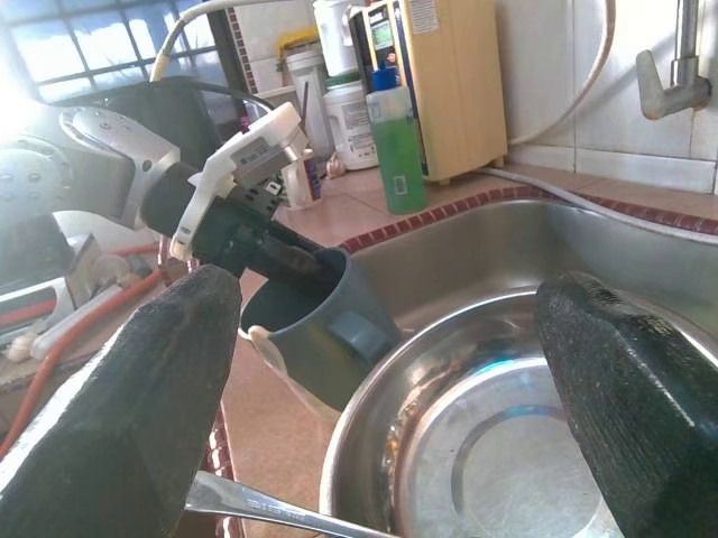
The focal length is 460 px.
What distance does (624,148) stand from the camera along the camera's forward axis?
0.581m

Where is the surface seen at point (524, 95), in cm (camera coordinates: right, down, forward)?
(25.6, -26.2, 70.3)

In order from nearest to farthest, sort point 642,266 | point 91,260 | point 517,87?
point 642,266, point 517,87, point 91,260

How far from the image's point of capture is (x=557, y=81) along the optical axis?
0.638 m

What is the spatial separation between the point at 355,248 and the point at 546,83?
1.226ft

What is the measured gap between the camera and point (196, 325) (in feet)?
0.242

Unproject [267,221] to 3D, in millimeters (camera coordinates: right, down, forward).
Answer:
(-59, -26, 283)

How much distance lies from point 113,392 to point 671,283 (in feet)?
1.827

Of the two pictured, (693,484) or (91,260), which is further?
(91,260)

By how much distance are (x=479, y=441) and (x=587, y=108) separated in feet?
1.872

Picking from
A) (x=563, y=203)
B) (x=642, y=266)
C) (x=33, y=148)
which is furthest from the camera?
(x=563, y=203)

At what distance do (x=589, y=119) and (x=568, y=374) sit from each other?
632 mm

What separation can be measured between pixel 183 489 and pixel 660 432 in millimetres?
71

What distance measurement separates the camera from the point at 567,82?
2.047 ft

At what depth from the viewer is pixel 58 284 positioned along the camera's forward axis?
79.3 centimetres

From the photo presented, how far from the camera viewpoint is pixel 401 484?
0.600 ft

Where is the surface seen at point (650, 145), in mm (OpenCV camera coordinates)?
(353, -143, 547)

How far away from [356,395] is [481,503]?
2.75 inches

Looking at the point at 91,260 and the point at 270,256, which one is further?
the point at 91,260

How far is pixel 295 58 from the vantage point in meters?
1.094

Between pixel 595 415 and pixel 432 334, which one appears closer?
pixel 595 415

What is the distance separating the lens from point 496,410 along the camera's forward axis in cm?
19.5

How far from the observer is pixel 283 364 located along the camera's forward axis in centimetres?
25.4
